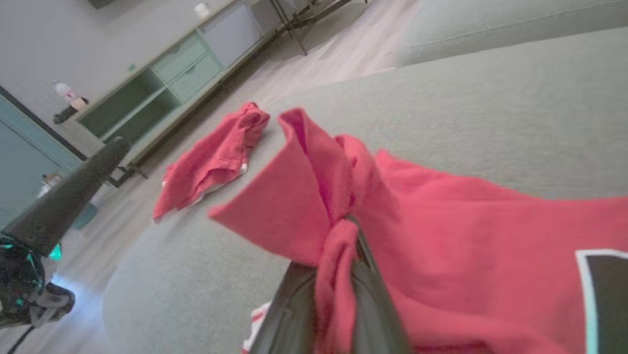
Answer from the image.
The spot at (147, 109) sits 86.2 inches from the camera.
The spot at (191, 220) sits 15.3 inches from the camera.
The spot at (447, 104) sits 10.8 inches from the camera.
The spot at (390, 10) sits 75.2 inches from the camera.
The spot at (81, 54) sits 77.3 inches from the camera.
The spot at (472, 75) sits 11.7 inches from the camera.
